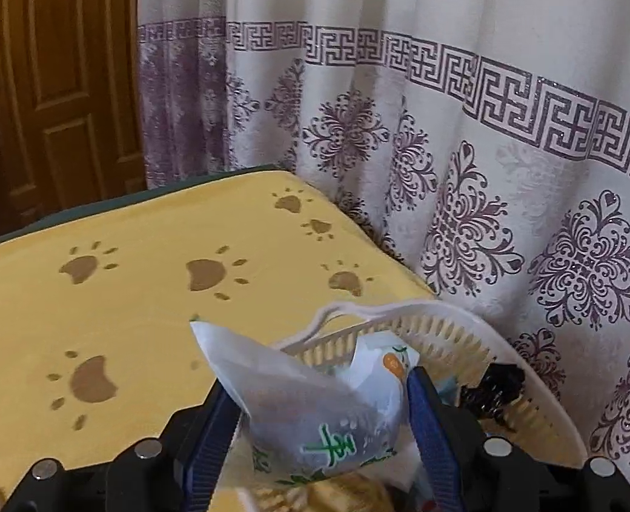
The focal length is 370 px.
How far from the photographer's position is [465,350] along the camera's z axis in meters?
0.214

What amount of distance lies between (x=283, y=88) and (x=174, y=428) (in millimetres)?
608

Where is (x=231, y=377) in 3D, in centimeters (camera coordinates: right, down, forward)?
(-2.3, 3.3, 9.6)

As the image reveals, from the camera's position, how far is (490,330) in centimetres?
20.4

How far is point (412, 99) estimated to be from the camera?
364 millimetres

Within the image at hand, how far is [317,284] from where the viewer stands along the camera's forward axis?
33.3 cm

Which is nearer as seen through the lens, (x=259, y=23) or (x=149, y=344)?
(x=149, y=344)

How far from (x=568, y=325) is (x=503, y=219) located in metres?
0.154

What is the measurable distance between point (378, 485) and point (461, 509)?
100 mm

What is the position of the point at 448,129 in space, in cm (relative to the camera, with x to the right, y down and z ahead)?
(13.1, -12.7, 33.8)

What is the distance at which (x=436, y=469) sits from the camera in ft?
0.255

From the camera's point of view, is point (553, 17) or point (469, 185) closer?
point (553, 17)

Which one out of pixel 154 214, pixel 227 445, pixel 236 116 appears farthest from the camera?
pixel 236 116

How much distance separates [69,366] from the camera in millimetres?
236

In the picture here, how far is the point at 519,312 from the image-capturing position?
0.322 meters

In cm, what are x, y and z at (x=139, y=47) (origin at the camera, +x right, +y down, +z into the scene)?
(-45.1, -54.2, 77.2)

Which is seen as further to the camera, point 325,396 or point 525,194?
point 525,194

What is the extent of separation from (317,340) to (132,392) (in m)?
0.144

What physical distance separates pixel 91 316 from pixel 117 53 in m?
1.042

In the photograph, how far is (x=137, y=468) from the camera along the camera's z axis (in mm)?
63

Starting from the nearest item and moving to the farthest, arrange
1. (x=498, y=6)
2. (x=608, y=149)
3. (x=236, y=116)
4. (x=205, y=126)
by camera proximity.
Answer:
1. (x=498, y=6)
2. (x=608, y=149)
3. (x=236, y=116)
4. (x=205, y=126)

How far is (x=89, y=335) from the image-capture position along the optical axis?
0.262 m

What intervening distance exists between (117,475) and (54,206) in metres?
1.355
